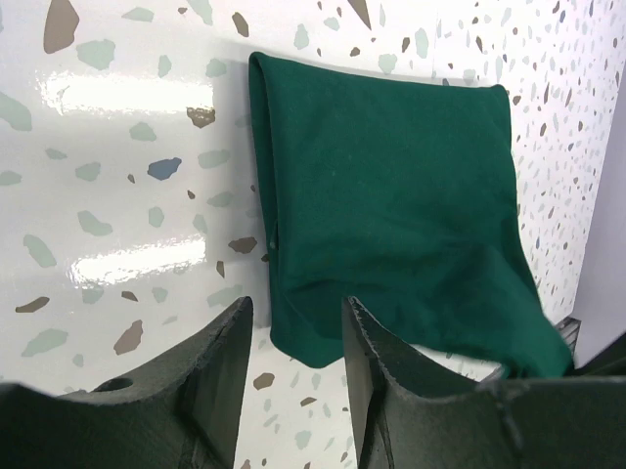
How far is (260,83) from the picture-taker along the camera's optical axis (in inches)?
9.07

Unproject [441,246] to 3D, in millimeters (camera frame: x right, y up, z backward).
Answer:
(106, -8, -331)

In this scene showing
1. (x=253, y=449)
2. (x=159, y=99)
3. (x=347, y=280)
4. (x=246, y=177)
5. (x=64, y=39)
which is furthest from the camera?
(x=253, y=449)

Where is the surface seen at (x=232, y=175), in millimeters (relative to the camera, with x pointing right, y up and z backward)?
(-55, 40, -242)

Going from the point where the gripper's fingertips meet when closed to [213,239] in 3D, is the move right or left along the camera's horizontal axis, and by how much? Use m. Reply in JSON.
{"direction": "left", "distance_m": 0.059}

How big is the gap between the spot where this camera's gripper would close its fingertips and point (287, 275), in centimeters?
9.8

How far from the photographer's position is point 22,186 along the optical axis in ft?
0.580

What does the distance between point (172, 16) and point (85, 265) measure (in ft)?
0.460

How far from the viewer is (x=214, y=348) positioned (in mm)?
92

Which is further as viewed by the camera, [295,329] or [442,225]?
[442,225]

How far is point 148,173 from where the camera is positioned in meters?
0.210

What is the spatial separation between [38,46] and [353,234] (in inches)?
7.84

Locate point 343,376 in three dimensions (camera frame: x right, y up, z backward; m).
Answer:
(0.023, -0.131, -0.358)

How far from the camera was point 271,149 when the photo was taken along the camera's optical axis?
242mm

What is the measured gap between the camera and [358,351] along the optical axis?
95 millimetres

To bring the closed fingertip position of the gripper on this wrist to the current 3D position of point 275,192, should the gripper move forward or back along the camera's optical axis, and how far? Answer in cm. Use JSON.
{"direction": "forward", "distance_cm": 10.2}

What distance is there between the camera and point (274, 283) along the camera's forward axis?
26.6cm

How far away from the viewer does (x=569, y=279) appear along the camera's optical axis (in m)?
0.714

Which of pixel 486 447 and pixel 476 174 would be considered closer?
pixel 486 447

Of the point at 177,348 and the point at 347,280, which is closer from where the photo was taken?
the point at 177,348

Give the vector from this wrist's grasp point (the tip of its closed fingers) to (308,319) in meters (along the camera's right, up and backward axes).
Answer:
(0.001, -0.028, -0.099)

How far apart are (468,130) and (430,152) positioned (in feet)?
0.177

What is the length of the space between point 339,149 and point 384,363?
0.192 m

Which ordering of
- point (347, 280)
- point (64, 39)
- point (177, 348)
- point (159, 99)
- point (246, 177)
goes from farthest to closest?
point (347, 280) → point (246, 177) → point (159, 99) → point (64, 39) → point (177, 348)

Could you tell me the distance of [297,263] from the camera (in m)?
0.248

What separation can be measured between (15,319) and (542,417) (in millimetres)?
231

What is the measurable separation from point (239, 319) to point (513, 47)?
44.4 centimetres
